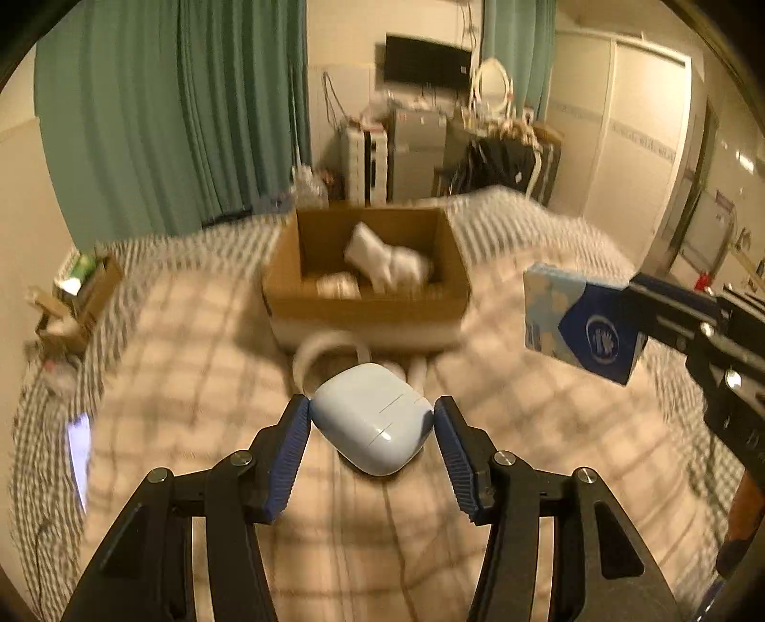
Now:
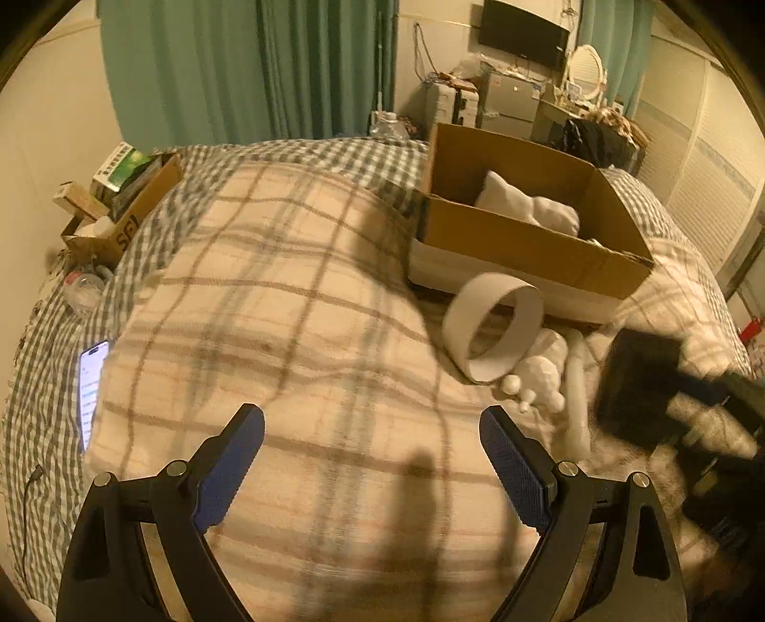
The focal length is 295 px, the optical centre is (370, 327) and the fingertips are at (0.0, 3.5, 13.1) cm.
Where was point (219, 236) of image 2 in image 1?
[149, 335]
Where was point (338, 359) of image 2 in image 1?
[223, 406]
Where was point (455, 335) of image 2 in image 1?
[297, 382]
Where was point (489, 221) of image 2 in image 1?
[308, 300]
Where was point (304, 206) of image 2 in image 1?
[201, 305]
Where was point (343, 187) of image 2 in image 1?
[228, 284]
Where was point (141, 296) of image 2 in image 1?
[107, 380]
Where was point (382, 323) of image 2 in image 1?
[251, 380]
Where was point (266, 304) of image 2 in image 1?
[180, 378]
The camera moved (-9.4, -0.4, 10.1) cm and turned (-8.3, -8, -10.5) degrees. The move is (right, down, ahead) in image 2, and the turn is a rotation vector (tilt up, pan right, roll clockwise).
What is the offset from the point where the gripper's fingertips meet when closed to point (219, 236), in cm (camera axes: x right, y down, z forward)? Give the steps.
Same point in image 1: (149, 335)
Lens distortion: too large to triangulate
Depth ≈ 20.5 cm
Right of the camera ≈ -12.1 cm
Down from the camera ≈ -7.3 cm
Offset = (right, down, depth) - fingertips = (-12.1, -7.3, 20.5) - (0.0, 3.5, 13.1) = (-12.1, -10.8, 7.4) cm
If I closed now, would that point be between the fingertips? no
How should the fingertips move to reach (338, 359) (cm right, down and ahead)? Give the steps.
Same point in image 1: (223, 406)
Lens distortion: too large to triangulate
Depth ≈ 16.6 cm
Right of the camera = (x - centre x) · depth / focal length = (338 - 370) · 16.6 / 295 = -1.8 cm
Down from the camera = (y - centre y) · depth / focal length = (359 - 327) · 16.6 / 295 = 1.8 cm
Offset = (right, down, depth) - fingertips = (-1.8, 1.8, 16.6) - (0.0, 3.5, 13.1) = (-1.8, -1.7, 3.5) cm
If I closed now, would that point be between the fingertips? no
